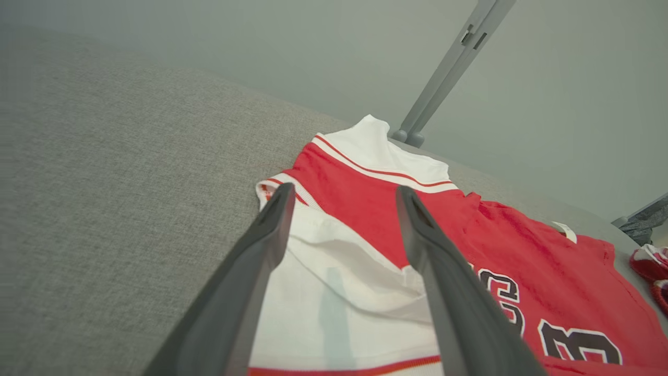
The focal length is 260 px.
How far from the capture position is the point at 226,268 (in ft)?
0.220

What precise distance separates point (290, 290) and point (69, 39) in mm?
313

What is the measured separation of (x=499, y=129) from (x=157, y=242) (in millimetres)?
746

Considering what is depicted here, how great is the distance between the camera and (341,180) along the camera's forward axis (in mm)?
201

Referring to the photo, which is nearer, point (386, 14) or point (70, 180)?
point (70, 180)

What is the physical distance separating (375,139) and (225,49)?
1.386 ft

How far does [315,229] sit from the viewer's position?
0.152 meters

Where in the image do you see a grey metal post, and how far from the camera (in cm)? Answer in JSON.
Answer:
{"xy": [449, 68], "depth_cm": 54.0}

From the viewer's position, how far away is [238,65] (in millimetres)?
538

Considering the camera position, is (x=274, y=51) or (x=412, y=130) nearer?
(x=274, y=51)

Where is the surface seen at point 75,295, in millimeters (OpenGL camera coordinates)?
(-111, -50, -103)

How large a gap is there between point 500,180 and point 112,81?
46.8 cm

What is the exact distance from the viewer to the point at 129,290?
111 millimetres

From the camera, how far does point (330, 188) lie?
189 millimetres

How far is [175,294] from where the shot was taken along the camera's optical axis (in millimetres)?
117

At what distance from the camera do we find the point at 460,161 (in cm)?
71.9

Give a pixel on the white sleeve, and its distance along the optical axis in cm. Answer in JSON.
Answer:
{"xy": [334, 292], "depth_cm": 13.6}

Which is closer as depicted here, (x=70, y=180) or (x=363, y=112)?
(x=70, y=180)

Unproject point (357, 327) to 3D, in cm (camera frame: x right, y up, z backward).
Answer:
(1.2, -7.6, -12.9)
